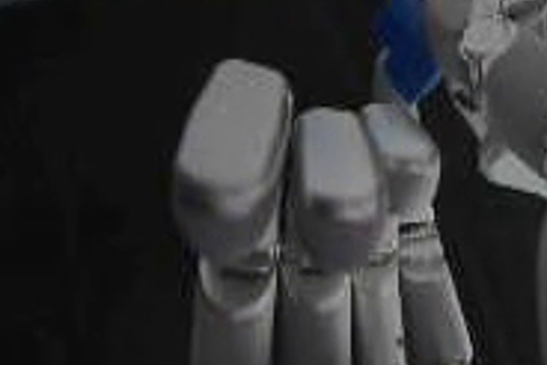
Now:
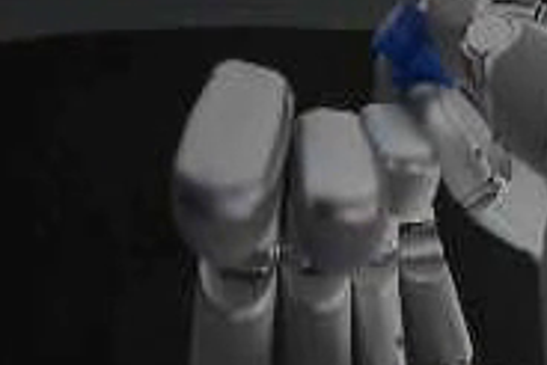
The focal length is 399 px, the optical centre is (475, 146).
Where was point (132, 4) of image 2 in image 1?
out of view
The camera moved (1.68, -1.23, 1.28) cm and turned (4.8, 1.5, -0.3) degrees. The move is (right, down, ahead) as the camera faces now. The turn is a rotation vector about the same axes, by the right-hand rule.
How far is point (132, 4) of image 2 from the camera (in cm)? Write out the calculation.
Same point in image 1: out of view, so can't triangulate
Estimated depth ≈ 24.5 cm
